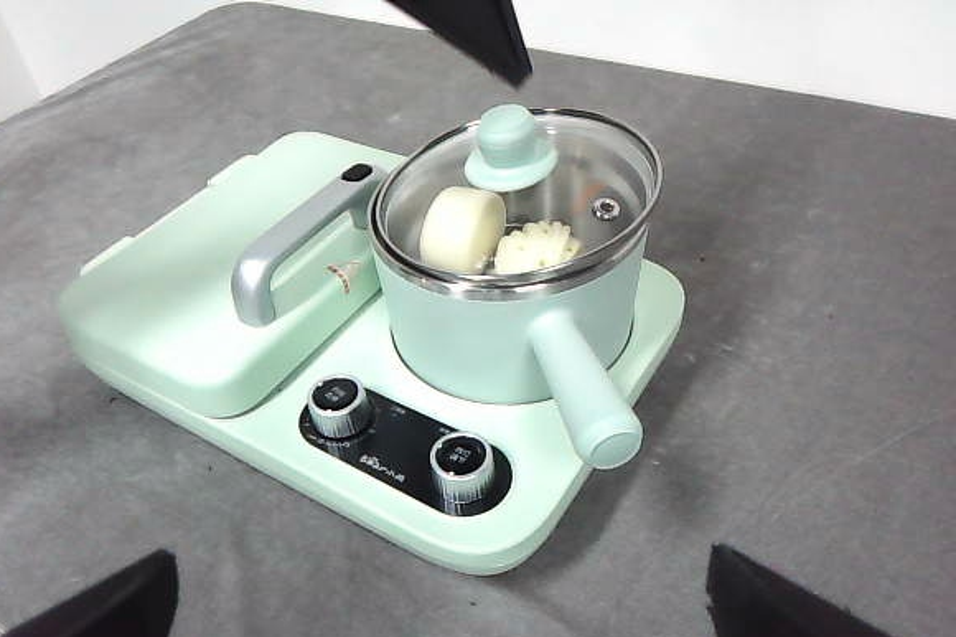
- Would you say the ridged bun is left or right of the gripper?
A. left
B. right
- B. right
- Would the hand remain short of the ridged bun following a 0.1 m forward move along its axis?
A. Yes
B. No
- A. Yes
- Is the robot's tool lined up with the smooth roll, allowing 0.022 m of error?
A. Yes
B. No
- A. Yes
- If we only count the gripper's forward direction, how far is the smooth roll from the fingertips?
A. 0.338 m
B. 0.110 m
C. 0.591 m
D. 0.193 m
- A. 0.338 m
